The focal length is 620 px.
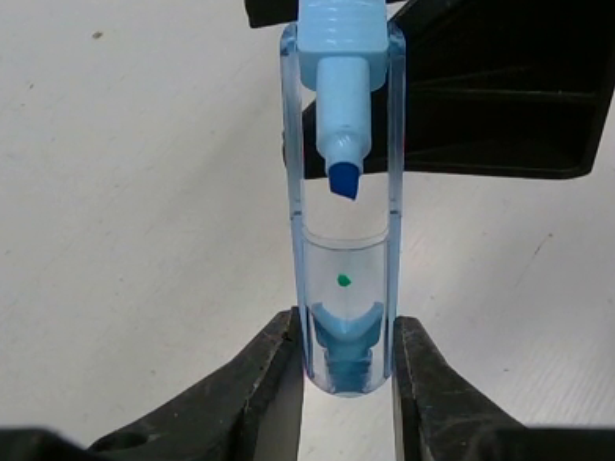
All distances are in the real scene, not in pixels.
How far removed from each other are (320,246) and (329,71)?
3.6cm

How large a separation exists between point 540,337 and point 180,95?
10.81 inches

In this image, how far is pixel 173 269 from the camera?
14.55 inches

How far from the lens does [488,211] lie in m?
0.38

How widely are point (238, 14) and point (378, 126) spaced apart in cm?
34.3

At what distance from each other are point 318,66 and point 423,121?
4.0 centimetres

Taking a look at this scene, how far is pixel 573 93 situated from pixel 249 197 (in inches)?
10.35

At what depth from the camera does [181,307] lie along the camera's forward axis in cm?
35.9

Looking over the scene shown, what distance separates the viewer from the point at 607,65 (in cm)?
13.7

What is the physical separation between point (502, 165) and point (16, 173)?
333mm

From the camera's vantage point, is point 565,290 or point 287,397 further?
point 565,290

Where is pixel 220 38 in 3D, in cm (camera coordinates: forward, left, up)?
(43.9, 5.8, 13.1)

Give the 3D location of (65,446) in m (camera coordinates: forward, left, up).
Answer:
(0.042, 0.016, -0.014)

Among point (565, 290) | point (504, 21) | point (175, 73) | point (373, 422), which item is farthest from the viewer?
point (175, 73)

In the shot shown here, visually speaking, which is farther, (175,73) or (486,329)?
(175,73)

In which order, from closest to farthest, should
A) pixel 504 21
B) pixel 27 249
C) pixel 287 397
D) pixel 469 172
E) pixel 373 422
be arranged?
1. pixel 287 397
2. pixel 504 21
3. pixel 469 172
4. pixel 373 422
5. pixel 27 249

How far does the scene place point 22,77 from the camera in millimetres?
430

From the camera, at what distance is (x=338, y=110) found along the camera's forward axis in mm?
123

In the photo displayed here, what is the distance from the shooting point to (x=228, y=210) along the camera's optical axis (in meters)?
0.38

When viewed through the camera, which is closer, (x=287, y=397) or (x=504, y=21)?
(x=287, y=397)

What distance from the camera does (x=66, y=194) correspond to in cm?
39.3

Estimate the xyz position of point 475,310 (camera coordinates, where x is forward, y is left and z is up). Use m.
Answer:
(0.350, -0.098, -0.047)

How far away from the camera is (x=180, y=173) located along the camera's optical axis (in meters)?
0.40
